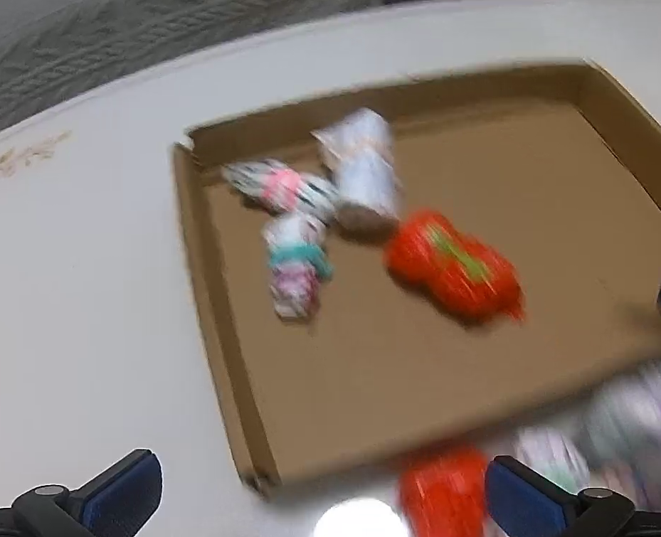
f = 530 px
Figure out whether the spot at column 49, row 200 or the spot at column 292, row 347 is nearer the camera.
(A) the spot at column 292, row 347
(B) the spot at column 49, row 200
(A)
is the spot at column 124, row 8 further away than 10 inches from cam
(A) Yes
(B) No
(A)
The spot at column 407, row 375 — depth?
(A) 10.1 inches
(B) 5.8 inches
(A)
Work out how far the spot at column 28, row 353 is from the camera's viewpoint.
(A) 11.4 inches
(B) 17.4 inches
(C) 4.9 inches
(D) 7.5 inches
(A)
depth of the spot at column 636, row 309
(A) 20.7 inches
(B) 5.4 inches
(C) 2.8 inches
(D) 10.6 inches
(D)
